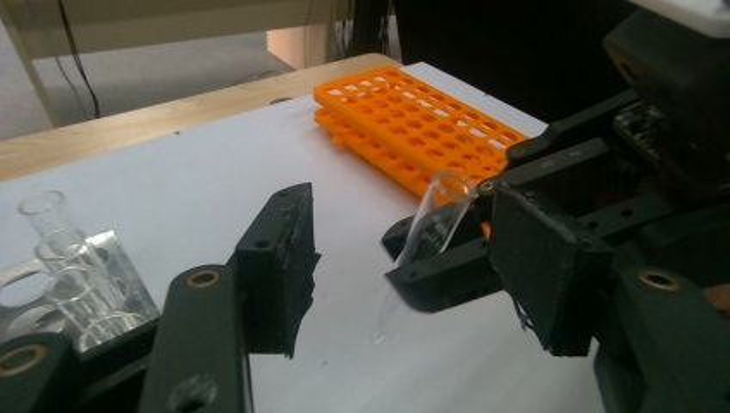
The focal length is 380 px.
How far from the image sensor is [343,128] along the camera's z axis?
1.277 feet

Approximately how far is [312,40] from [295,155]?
5.092 feet

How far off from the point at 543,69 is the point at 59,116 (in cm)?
158.5

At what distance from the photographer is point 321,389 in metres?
0.22

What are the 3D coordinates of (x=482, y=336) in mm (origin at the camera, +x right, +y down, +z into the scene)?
(81, 89, 255)

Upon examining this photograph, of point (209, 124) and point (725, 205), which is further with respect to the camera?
point (209, 124)

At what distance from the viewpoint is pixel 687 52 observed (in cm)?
9.7

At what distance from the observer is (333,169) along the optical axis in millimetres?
370

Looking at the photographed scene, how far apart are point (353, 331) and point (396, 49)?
147.3 cm

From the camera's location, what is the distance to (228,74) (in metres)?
1.95

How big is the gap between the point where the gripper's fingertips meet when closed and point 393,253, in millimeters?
52

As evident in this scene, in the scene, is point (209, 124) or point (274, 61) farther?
point (274, 61)

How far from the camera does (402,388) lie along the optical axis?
0.22 m

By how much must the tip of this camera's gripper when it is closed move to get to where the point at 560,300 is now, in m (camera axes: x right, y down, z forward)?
(0.027, 0.016, -0.041)

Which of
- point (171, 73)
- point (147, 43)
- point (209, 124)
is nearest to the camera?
point (209, 124)

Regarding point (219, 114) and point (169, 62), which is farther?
point (169, 62)

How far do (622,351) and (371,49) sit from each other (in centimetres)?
155.3

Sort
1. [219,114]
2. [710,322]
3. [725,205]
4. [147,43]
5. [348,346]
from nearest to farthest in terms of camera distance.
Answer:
[710,322] → [725,205] → [348,346] → [219,114] → [147,43]

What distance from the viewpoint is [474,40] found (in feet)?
3.79

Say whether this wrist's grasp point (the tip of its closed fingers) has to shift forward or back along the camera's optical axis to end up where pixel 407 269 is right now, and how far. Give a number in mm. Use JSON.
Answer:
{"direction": "forward", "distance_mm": 22}

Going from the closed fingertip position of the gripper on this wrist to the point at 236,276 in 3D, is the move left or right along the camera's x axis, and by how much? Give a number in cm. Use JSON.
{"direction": "left", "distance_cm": 3.5}

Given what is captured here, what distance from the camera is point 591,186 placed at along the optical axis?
0.14 m

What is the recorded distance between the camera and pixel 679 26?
101 millimetres

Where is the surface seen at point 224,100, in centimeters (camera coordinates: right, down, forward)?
(-18.1, -13.7, 48.0)

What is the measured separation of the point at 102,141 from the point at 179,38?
46.69 inches

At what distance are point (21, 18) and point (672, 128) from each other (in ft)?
5.10

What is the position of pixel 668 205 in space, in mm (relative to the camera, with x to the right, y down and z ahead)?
(90, 0, 109)
